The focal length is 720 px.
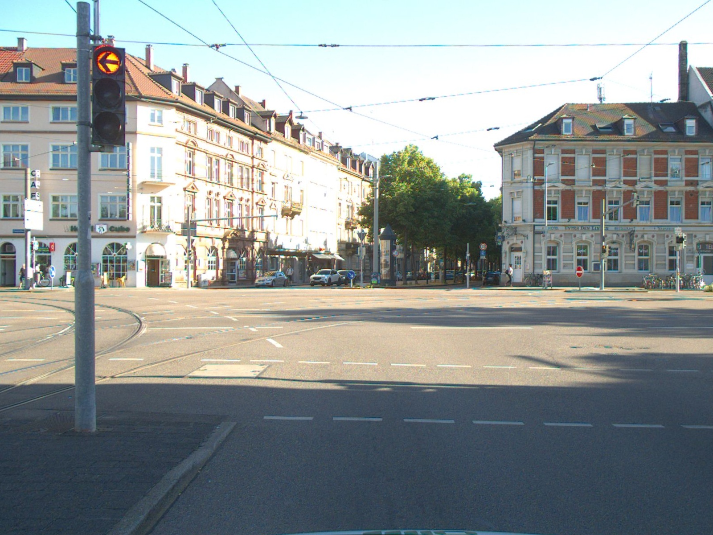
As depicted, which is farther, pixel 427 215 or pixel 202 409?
pixel 427 215

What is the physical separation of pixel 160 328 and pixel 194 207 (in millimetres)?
47825

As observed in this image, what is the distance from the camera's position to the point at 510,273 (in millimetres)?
56491

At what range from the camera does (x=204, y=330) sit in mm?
15663

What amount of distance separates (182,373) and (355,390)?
245 centimetres

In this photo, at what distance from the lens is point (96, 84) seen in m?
6.22

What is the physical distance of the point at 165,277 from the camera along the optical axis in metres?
58.7

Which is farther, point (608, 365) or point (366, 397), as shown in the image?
point (608, 365)

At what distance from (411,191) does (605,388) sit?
2366 inches

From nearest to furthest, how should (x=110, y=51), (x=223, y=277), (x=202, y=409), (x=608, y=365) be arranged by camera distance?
(x=110, y=51)
(x=202, y=409)
(x=608, y=365)
(x=223, y=277)

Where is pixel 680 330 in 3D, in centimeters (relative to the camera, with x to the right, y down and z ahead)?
(753, 140, 1648)

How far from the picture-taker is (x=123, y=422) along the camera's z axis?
6.70 m

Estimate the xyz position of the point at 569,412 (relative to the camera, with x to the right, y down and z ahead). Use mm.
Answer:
(2242, 1455, 7521)

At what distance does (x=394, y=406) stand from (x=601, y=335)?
9.16 meters

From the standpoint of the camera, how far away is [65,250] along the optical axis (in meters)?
58.0

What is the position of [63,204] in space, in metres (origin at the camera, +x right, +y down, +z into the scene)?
(-23.35, -4.80, 58.15)

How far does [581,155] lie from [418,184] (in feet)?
57.2

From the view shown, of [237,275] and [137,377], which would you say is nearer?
[137,377]

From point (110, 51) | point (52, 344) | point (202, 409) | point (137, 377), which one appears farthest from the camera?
point (52, 344)

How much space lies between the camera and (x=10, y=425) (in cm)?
653

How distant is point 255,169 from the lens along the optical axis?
7382 cm

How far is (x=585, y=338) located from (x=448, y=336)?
9.32ft

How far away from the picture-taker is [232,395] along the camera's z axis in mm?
8029
